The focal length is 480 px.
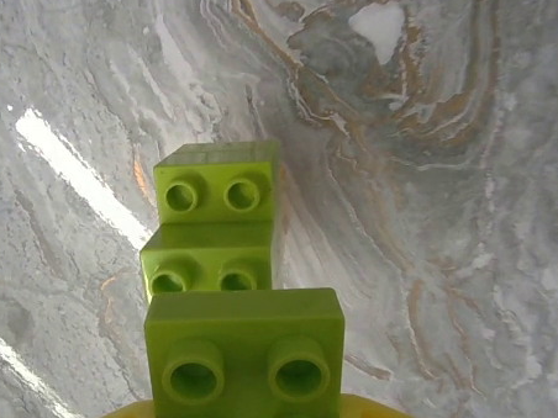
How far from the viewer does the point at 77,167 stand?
206 millimetres

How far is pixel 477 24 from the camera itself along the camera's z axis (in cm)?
18.6

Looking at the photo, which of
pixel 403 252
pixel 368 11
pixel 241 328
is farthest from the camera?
pixel 403 252

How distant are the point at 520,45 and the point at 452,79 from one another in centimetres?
2.6

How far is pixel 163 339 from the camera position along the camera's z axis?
0.236 feet

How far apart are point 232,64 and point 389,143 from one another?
0.070m

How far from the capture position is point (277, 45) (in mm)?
190

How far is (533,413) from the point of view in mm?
232

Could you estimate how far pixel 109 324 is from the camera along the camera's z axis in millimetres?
227

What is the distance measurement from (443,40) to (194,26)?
0.094m

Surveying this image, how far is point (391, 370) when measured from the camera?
0.228 metres

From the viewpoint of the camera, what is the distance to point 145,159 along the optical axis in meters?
0.204

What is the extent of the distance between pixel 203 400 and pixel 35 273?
18.3 cm

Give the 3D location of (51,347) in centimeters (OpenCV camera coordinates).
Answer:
(-11.6, 7.0, 23.2)

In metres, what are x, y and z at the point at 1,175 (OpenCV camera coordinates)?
(-0.125, -0.015, 0.208)

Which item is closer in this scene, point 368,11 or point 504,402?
point 368,11

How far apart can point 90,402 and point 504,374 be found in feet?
0.675

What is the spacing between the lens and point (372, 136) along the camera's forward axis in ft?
0.651

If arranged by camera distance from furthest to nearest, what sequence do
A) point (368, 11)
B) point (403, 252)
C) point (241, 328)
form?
point (403, 252), point (368, 11), point (241, 328)

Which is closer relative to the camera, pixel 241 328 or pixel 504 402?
pixel 241 328

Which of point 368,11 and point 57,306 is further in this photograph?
point 57,306

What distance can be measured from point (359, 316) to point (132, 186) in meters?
0.117

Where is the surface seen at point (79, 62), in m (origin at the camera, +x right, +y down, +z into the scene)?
(-0.081, -0.060, 0.194)
